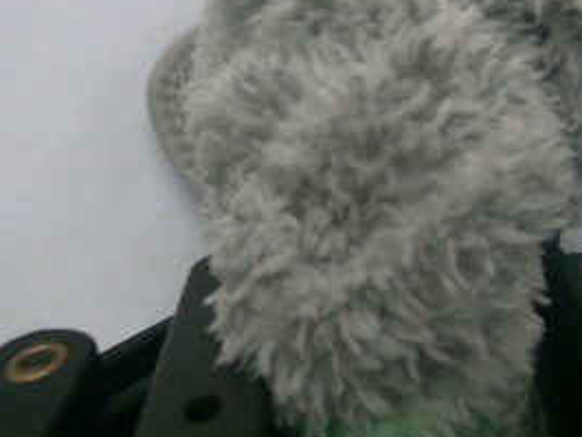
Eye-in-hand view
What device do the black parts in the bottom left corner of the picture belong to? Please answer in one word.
Gripper
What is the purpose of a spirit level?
Checking whether a surface is level
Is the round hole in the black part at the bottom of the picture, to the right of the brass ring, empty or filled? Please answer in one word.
Empty
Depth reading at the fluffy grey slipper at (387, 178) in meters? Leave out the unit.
0.061
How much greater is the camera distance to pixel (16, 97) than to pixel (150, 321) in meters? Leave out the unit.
0.026
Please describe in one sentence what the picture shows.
A fluffy grey item with a stitched fabric edge is seen up close against a pale plain surface, with black gripper parts along the bottom of the view.
